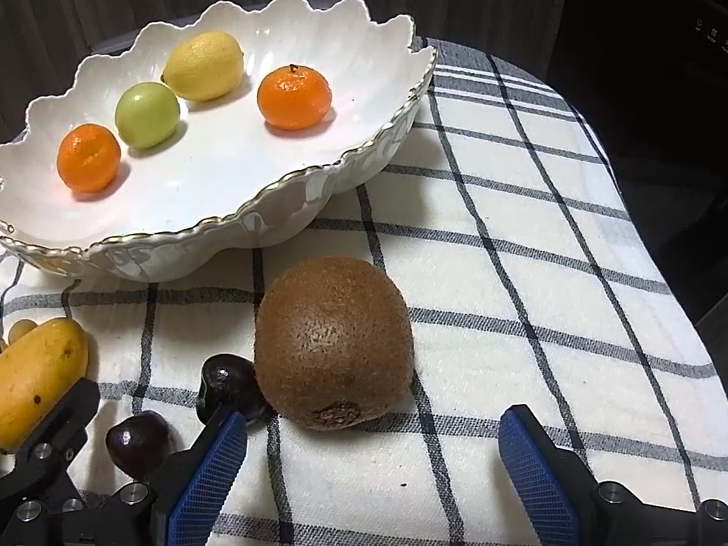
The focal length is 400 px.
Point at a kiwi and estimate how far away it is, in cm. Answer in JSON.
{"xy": [334, 335], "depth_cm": 12.1}
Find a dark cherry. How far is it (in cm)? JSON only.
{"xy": [138, 444], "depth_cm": 12.1}
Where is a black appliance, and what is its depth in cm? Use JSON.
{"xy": [665, 92], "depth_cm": 36.2}
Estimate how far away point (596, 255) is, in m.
0.198
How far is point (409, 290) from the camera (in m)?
0.185
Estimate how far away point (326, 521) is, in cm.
12.9
